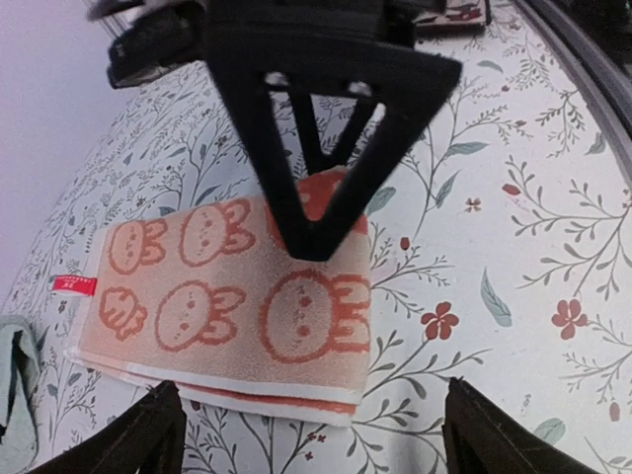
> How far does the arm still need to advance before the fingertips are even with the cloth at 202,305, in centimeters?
9 centimeters ahead.
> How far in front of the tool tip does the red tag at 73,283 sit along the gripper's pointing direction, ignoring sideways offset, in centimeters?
The red tag at 73,283: 12 centimeters.
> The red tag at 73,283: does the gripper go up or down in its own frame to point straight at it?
You'd move down.
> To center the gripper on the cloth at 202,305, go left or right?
Left, that's it.
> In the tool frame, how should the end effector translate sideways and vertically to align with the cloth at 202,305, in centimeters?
Shift 7 centimeters to the left and 3 centimeters down.
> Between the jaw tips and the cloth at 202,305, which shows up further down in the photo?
In the photo, the jaw tips appear further down.
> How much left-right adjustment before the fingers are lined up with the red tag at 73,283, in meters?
Maybe 0.20 meters to the left.
